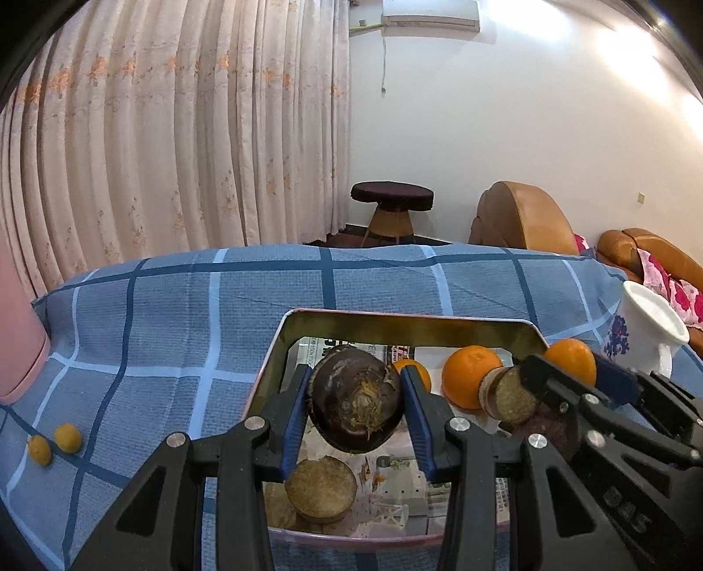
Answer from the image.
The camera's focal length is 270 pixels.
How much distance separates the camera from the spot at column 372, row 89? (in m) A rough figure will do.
In camera coordinates, the spot at column 372, row 89 has a depth of 1.81m.
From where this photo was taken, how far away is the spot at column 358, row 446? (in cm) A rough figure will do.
The depth of the spot at column 358, row 446 is 9cm.
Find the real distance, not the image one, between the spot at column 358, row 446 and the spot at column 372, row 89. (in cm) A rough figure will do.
From the spot at column 358, row 446 to the spot at column 372, row 89 it is 257cm.
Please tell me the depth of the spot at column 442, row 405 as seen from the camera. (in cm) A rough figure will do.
In camera coordinates, the spot at column 442, row 405 has a depth of 9cm.
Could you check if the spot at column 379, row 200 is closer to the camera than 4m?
Yep.
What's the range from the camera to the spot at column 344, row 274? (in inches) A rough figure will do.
From where the picture was taken, the spot at column 344, row 274 is about 9in away.
